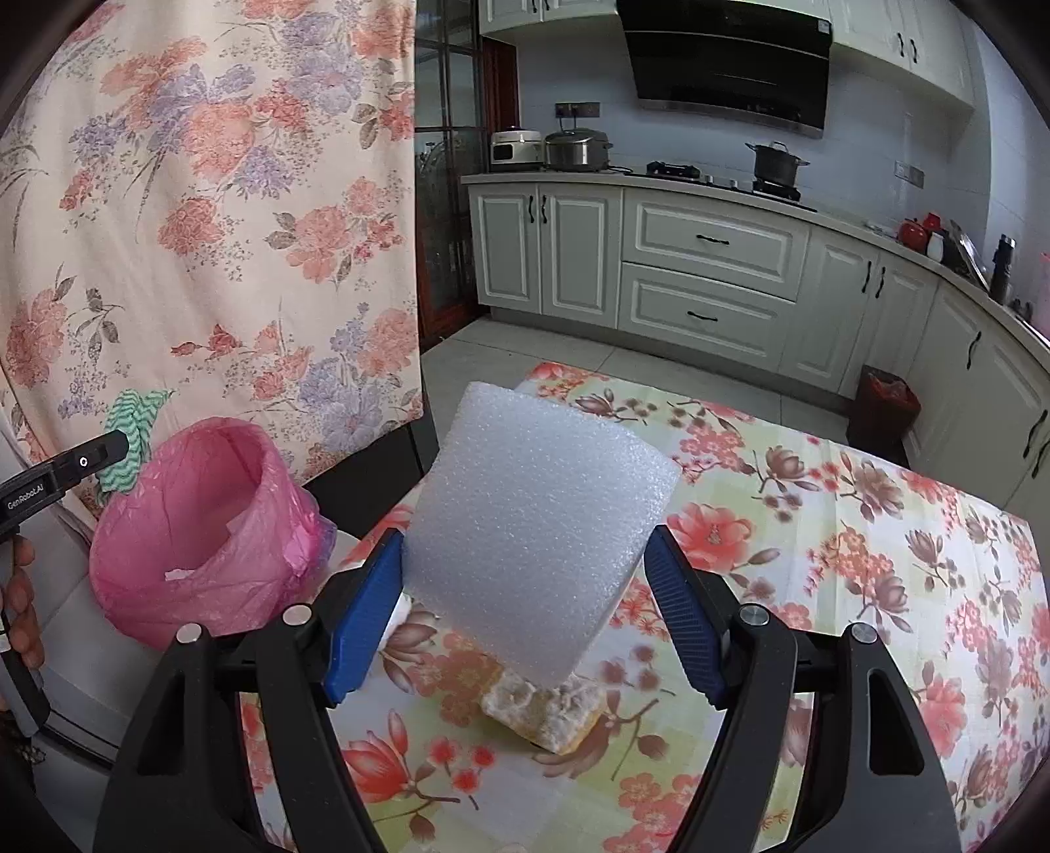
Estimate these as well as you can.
Out of the white foam block and the crumbly yellowish scrap, closest to the camera is the white foam block.
From the image, the width of the white foam block is estimated at 6.3 cm.
The Euclidean distance from the crumbly yellowish scrap at (539, 712) to the white foam block at (539, 545) measures 15.2 cm.
